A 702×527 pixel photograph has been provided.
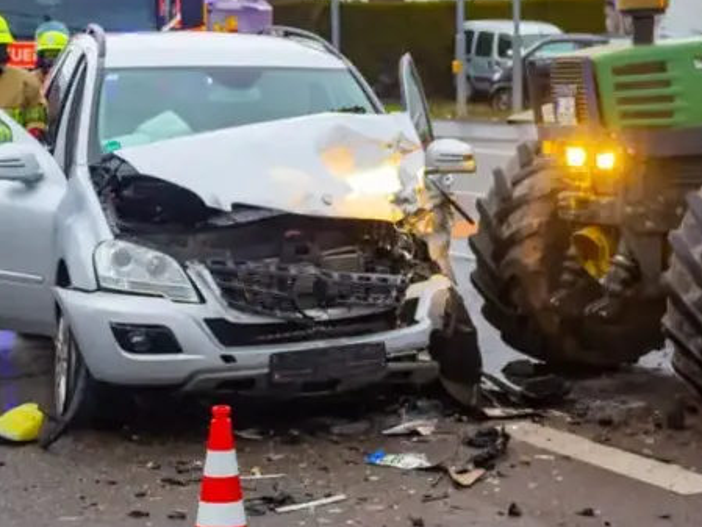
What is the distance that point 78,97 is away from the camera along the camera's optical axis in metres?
9.79

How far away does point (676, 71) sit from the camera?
27.9ft

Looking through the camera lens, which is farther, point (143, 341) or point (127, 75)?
point (127, 75)

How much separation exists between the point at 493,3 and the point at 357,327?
3528 centimetres

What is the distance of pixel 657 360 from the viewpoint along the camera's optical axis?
10.2 meters

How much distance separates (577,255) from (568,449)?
4.84ft

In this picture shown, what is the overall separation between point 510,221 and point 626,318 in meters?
0.76

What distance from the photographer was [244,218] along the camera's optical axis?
8662mm

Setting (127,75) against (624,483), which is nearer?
(624,483)

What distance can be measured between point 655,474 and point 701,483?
230mm

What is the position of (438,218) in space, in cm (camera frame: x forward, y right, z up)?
(923, 42, 22)

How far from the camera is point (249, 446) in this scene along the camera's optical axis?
27.7 feet

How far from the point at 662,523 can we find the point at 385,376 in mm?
1836

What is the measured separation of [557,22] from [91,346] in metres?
35.3

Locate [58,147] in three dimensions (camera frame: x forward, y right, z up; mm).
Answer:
(9656, -1450, 578)

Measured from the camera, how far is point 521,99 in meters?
33.9

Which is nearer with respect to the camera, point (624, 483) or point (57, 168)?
point (624, 483)

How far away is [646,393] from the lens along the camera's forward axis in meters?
9.32

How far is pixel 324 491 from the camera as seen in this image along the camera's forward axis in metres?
7.65

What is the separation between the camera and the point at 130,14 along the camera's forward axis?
59.7ft

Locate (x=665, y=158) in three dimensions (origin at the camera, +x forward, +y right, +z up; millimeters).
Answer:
(8608, 1421, 472)
